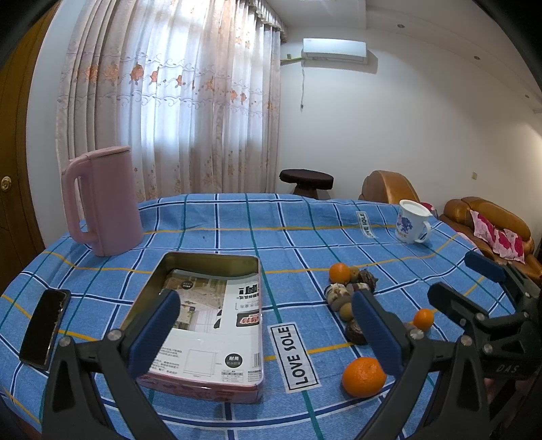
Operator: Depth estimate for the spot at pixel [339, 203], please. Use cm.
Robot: 54.6
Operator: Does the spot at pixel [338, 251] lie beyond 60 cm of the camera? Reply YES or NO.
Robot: NO.
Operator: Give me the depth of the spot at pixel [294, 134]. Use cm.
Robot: 246.0
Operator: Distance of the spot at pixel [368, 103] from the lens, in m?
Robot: 1.954
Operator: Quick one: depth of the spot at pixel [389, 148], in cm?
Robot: 208.1
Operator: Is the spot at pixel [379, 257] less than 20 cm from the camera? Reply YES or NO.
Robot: NO.
